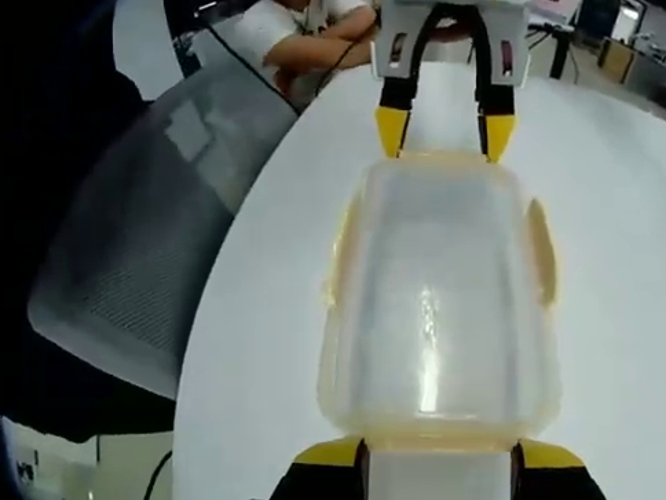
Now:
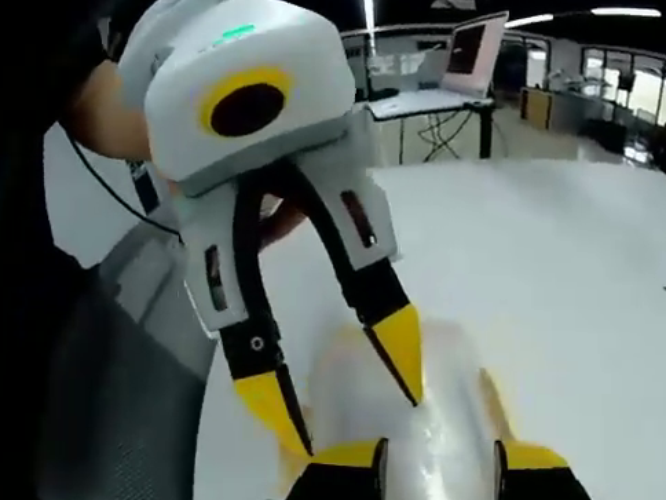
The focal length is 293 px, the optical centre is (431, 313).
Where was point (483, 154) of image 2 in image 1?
[554, 75]
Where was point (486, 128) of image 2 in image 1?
[561, 54]
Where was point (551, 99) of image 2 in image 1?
[632, 57]
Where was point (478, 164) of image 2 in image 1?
[549, 80]
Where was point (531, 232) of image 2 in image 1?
[590, 147]
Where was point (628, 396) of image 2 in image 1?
[651, 313]
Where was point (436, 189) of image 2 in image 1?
hidden
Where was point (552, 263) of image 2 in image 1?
[604, 177]
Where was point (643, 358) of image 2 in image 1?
out of view
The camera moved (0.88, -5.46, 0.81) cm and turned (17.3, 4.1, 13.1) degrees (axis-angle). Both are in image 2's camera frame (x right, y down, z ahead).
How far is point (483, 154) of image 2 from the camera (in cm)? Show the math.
In image 1: (554, 75)
Lens distortion: too large to triangulate
Estimated depth ≈ 78.6 cm
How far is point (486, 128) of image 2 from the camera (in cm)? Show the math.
In image 1: (561, 54)
Lens distortion: too large to triangulate
Estimated depth ≈ 72.2 cm
